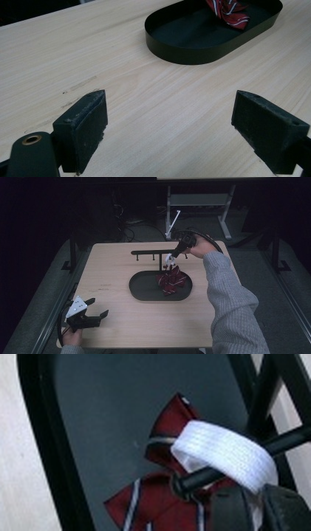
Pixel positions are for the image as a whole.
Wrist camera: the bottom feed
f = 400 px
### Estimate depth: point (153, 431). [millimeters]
Point (153, 431) sits about 290 mm away.

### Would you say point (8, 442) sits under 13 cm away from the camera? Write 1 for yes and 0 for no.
0

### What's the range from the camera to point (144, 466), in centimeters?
Depth: 29.1 cm.

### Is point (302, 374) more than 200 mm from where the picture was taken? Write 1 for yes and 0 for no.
0

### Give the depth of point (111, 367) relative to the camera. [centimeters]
That's 30.8 cm.

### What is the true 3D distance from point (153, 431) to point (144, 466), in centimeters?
roughly 2.6 cm

